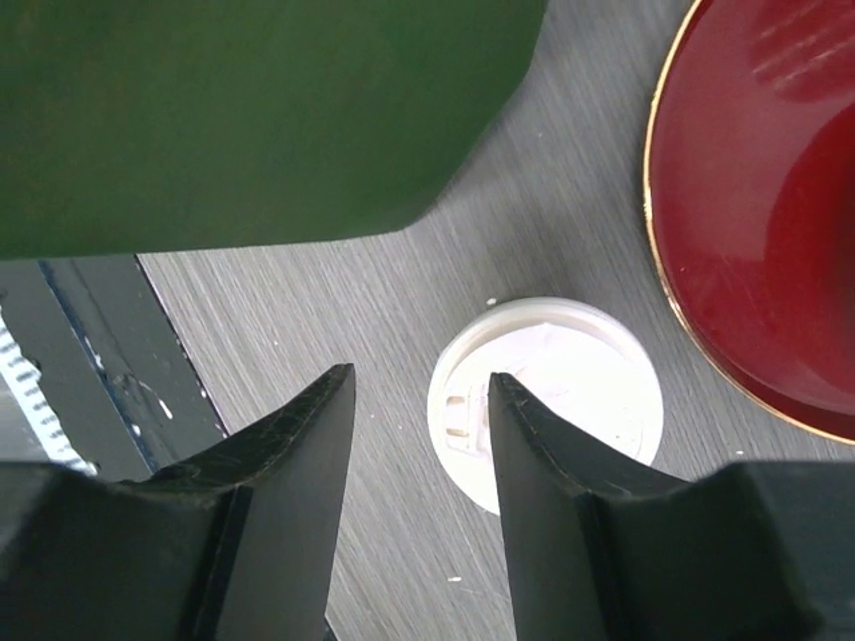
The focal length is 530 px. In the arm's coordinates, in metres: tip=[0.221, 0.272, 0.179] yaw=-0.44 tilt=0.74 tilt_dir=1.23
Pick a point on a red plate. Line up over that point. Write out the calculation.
Red plate: at (750, 159)
Where the gripper would land: (451, 312)
Offset right in the image: about 0.159 m
Offset up in the image: about 0.086 m
Image right, in the arm's axes = (cos(yaw), sin(yaw)) = (cos(-0.44), sin(-0.44)) = (0.905, -0.426)
Image up, in the arm's axes = (-sin(yaw), cos(yaw)) = (0.426, 0.905)
Move = offset right * image right + offset up * image up = 0.159 * (0.905, -0.426) + 0.086 * (0.426, 0.905) = (0.181, 0.010) m
Goal = tip + move = (0.221, 0.272) + (0.181, 0.010) = (0.402, 0.282) m
Distance to move = sqrt(0.181^2 + 0.010^2) = 0.181 m
Lined up before the move (within 0.02 m)? 0.181 >= 0.02, so no
